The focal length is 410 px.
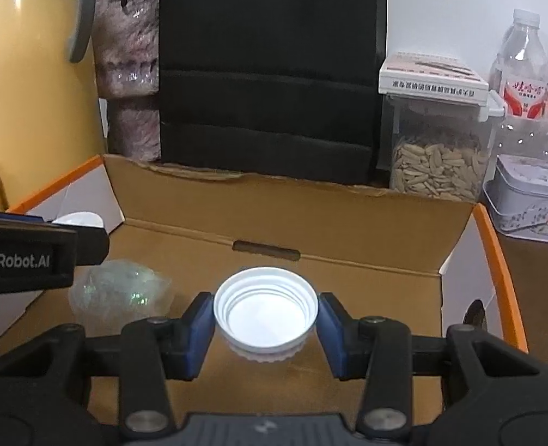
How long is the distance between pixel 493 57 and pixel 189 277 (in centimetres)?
42.1

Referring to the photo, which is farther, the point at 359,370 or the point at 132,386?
the point at 359,370

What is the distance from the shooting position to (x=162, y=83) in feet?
1.485

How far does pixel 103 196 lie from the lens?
353 mm

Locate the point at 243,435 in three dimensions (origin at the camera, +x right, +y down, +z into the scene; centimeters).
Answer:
(-0.4, 3.1, 5.4)

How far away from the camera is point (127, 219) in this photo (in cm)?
37.9

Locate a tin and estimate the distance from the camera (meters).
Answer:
(536,199), 0.340 meters

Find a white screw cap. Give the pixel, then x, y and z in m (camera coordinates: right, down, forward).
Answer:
(266,309), at (-0.002, 0.029, 0.136)

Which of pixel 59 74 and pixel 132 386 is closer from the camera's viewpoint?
pixel 132 386

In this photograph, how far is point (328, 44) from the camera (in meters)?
0.366

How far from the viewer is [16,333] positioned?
24.3 centimetres

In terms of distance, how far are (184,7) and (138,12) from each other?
0.064 meters

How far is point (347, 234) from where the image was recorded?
0.316 meters

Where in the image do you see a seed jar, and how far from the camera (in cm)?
(437, 155), 37.4 cm

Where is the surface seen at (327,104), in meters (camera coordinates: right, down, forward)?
(0.054, -0.118, 0.395)

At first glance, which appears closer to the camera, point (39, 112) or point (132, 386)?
point (132, 386)

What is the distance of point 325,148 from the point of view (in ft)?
1.364

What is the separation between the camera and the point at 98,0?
40.4 centimetres

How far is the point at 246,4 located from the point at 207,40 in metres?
0.061

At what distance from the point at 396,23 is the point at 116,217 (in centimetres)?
38.6
